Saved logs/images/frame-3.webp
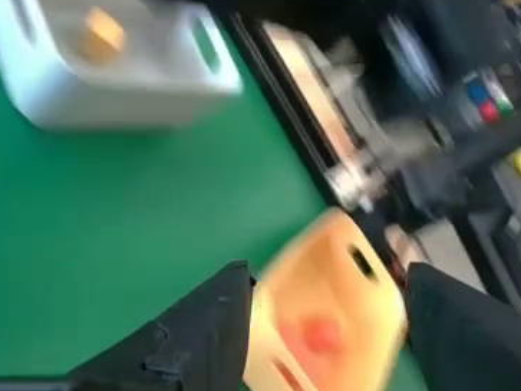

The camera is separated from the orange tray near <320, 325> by forty-seven centimetres.
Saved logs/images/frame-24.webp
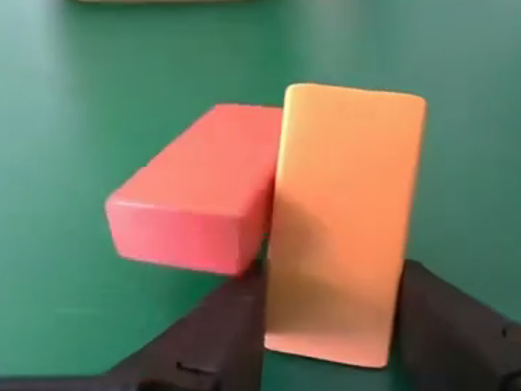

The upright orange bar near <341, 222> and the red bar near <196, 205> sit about three centimetres from each other.
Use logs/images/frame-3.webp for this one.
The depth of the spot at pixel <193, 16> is forty-nine centimetres.
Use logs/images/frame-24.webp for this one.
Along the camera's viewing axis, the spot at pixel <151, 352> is six centimetres out.
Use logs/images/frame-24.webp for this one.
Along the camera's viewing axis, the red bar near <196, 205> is nine centimetres out.
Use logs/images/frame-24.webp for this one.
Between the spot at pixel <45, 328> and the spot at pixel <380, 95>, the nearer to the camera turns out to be the spot at pixel <380, 95>.
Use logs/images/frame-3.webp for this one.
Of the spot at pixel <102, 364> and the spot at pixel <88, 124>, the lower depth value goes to the spot at pixel <102, 364>.
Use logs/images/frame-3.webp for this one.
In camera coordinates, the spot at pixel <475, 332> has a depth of seven centimetres.
